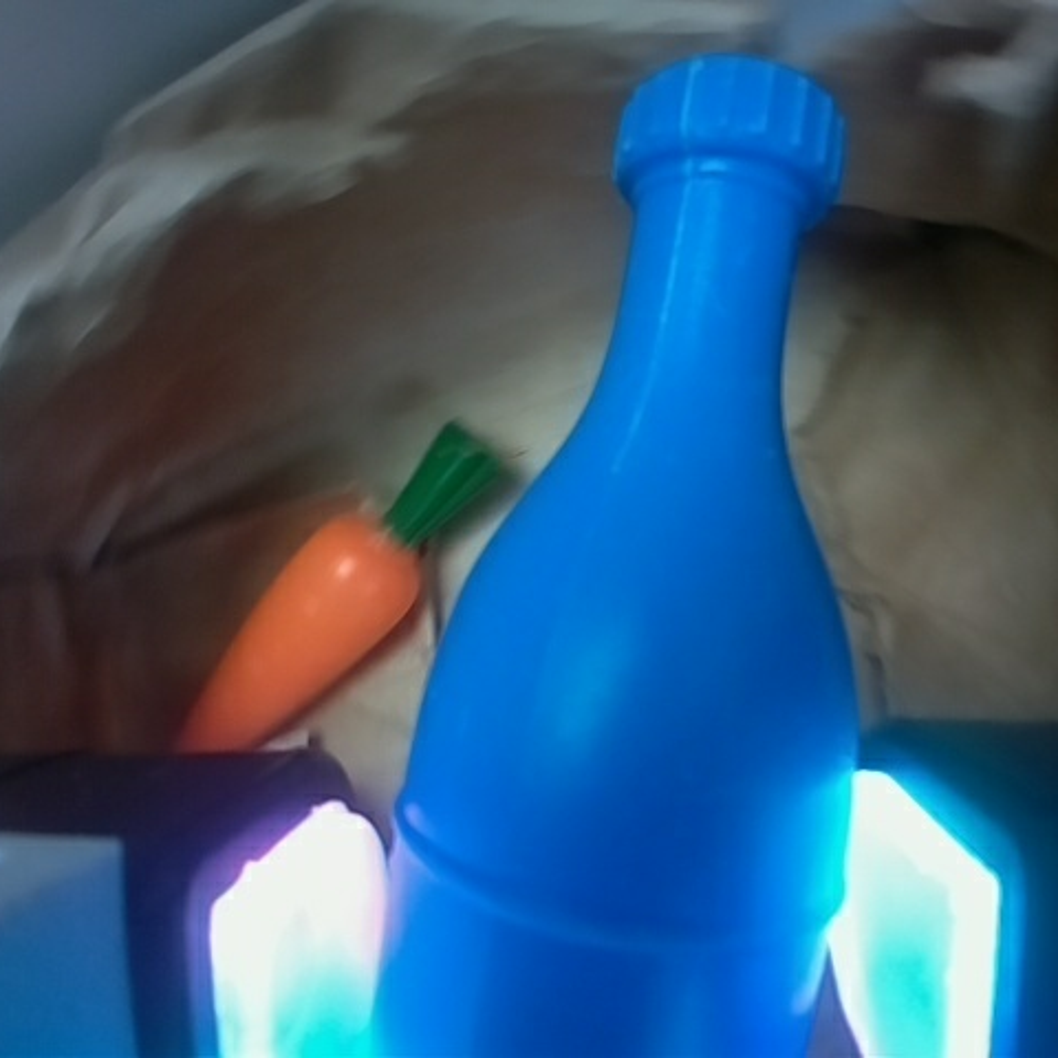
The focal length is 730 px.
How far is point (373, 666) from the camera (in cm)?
19.2
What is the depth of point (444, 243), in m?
0.161
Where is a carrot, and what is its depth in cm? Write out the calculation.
Pixel: (351, 583)
Endpoints: (290, 562), (379, 642)
Apparent size = sqrt((379 - 290)^2 + (642 - 562)^2) = 120 px
Actual size ≈ 2.9 cm
Depth = focal length * actual size / apparent size = 730 * 2.9 / 120 = 17.6 cm
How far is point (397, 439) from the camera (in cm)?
19.3
